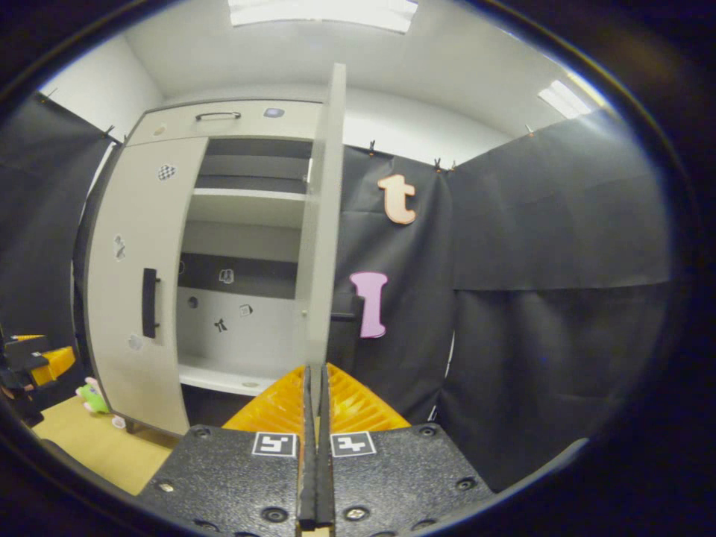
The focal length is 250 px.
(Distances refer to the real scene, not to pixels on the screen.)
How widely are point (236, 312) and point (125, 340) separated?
150 millimetres

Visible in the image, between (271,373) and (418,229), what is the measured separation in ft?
1.187

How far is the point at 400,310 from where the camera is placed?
0.417 meters

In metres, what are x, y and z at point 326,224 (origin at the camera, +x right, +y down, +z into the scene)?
(-0.014, -0.023, 0.108)

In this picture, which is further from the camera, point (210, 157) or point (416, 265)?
point (416, 265)

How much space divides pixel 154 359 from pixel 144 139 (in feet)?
0.838

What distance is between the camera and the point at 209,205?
0.646 ft

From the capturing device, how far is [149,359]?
13.3cm

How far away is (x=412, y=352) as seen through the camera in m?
0.414

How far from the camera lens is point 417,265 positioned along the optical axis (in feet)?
1.400

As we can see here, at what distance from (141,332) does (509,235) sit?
50.3 cm

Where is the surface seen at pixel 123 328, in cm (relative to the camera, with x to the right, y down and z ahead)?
(-21.3, 6.4, 13.3)

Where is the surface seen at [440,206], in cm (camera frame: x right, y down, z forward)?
(16.6, -13.5, 43.8)

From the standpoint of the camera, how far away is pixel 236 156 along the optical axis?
8.09 inches

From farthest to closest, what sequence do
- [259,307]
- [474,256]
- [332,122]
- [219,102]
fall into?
[474,256]
[259,307]
[219,102]
[332,122]

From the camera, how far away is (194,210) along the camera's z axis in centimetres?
21.2

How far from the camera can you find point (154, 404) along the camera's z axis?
131mm

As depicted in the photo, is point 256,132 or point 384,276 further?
point 384,276

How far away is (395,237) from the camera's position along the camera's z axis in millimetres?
427

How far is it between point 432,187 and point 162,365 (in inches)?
20.48

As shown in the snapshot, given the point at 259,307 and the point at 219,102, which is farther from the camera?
the point at 259,307

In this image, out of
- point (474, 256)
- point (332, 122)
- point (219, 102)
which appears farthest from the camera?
point (474, 256)

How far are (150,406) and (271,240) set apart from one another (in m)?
0.268
